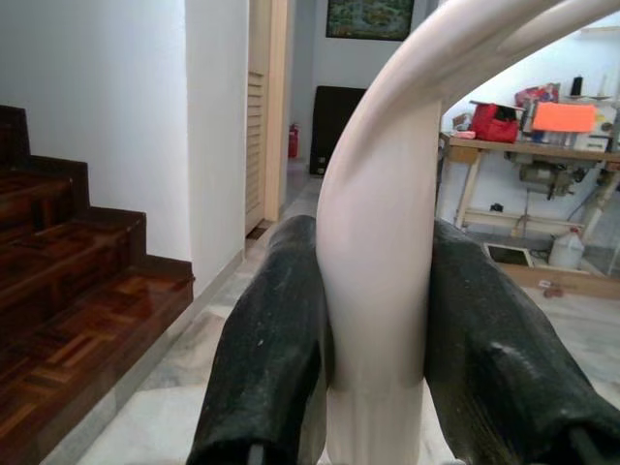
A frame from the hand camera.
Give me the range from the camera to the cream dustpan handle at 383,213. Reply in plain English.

Depth: 2.5 in.

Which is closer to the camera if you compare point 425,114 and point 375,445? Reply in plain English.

That's point 425,114.

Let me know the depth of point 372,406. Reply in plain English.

I'd say 3.1 in.

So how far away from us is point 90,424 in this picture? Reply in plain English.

Maybe 35.5 in.

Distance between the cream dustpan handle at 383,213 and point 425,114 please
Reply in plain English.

My estimate is 0.7 in.

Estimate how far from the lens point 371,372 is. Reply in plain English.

About 2.9 in.

